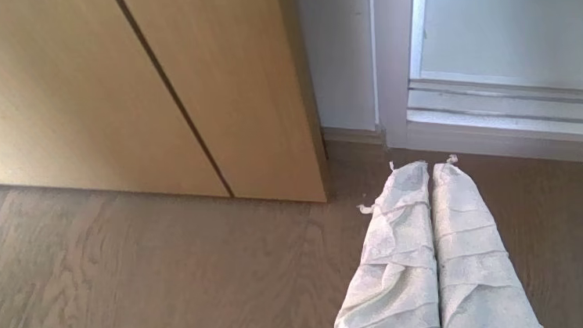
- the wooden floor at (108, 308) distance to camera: 821 mm
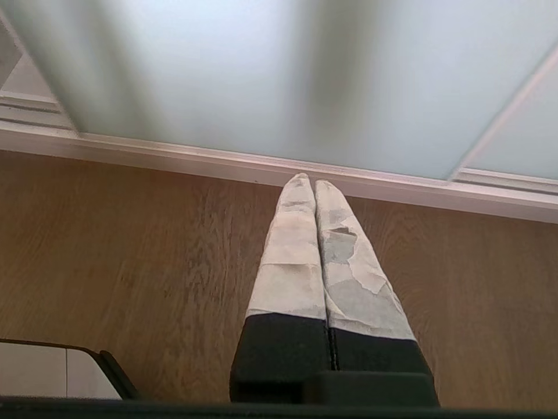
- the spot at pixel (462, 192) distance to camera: 837 mm
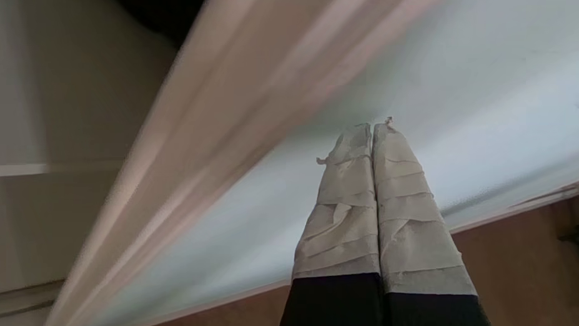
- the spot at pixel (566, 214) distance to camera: 1911 mm
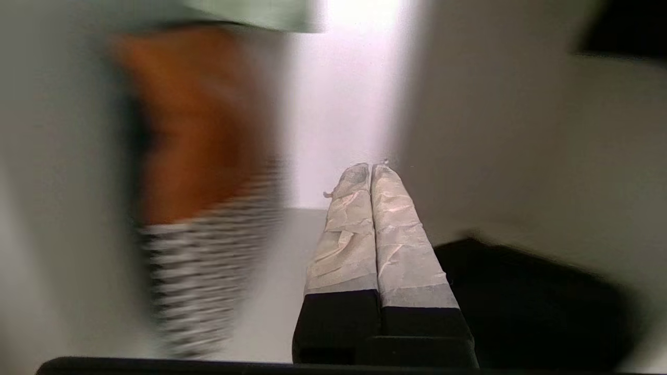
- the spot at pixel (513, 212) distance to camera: 767 mm
